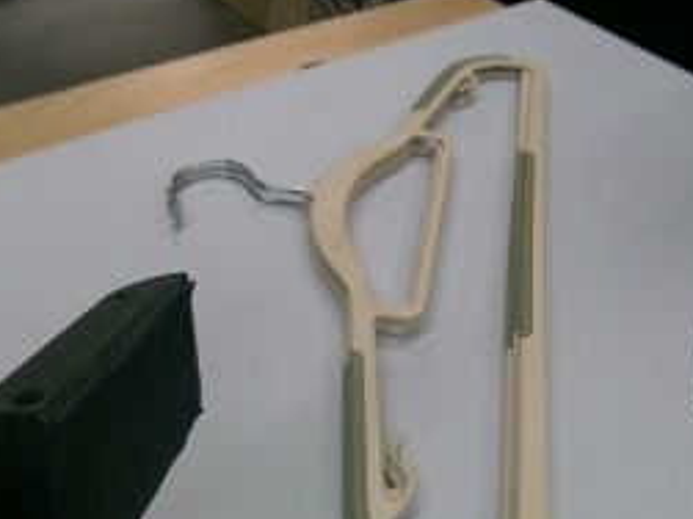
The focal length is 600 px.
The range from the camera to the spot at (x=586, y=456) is 24.4 cm.
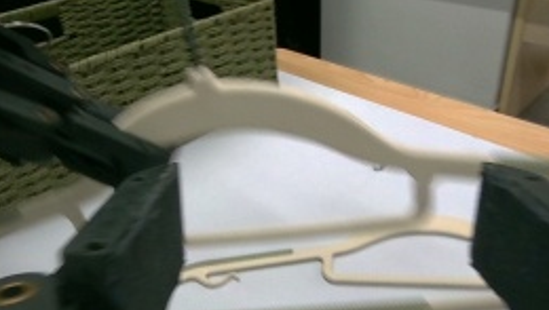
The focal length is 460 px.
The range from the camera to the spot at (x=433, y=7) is 151.4 cm.
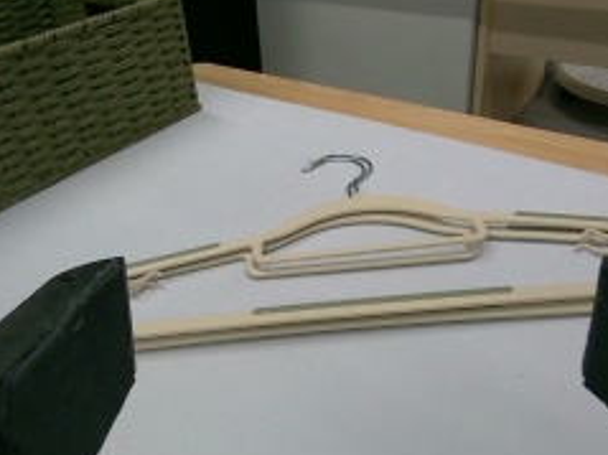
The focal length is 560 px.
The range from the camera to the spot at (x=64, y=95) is 48.1 cm.
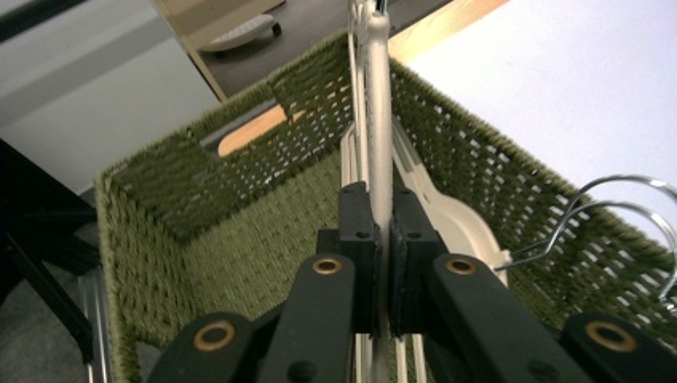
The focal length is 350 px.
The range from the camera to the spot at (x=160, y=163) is 31.0 cm.
